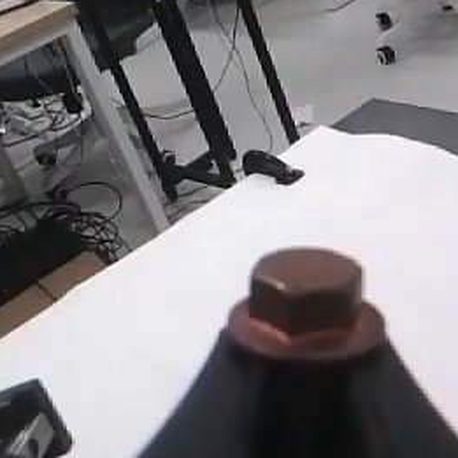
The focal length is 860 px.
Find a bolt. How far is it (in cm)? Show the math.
Location: (307, 292)
Edges: (251, 293), (360, 293)
Size in pixels = 360 - 251 = 109 px
Physical size ≈ 1.4 cm
Distance from the camera = focal length * physical size / size in pixels = 860 * 1.4 / 109 = 11.0 cm
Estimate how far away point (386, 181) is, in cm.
71.7
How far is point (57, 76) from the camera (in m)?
2.523
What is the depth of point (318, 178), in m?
0.762
